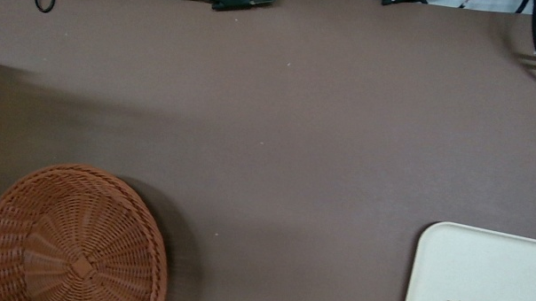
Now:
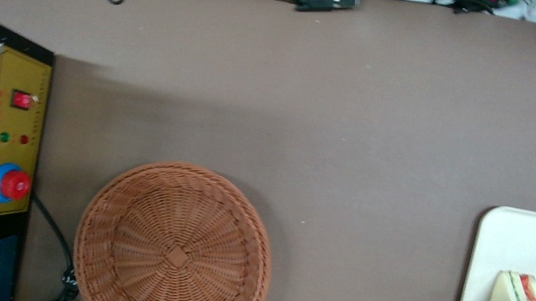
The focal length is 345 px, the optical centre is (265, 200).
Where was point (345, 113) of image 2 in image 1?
[263, 115]
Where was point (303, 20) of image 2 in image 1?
[221, 20]
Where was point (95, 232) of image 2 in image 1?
[1, 236]
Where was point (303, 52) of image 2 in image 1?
[221, 52]
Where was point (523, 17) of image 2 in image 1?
[462, 5]
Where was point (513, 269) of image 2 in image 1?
[462, 300]
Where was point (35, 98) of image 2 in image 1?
out of view
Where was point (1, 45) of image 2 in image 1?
out of view
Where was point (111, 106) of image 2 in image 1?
[35, 111]
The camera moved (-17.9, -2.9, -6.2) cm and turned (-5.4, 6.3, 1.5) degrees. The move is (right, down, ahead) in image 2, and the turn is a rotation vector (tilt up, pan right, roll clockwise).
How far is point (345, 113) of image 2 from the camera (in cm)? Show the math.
Match in image 1: (263, 115)
Lens distortion: small
Corrected for the turn = (263, 115) rotated by (5.4, -6.3, -1.5) degrees = (222, 79)
Parallax in x = 222 - 345 = -123 px
Pixels from centre = 222 - 265 = -43 px
Depth = (focal length · move right - pixels from centre · move ahead) / parallax = (345 · (-17.9) - (-43) · (-6.2)) / (-123) = (-6175.5 - 266.6) / (-123) = -6442.1 / (-123) = 52.4 cm
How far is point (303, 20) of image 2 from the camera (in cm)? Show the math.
Match in image 1: (221, 20)
Lens distortion: small
Corrected for the turn = (221, 20) rotated by (5.4, -6.3, -1.5) degrees = (172, -26)
Parallax in x = 172 - 303 = -131 px
Pixels from centre = 172 - 265 = -93 px
Depth = (focal length · move right - pixels from centre · move ahead) / parallax = (345 · (-17.9) - (-93) · (-6.2)) / (-131) = (-6175.5 - 576.6) / (-131) = -6752.1 / (-131) = 51.5 cm
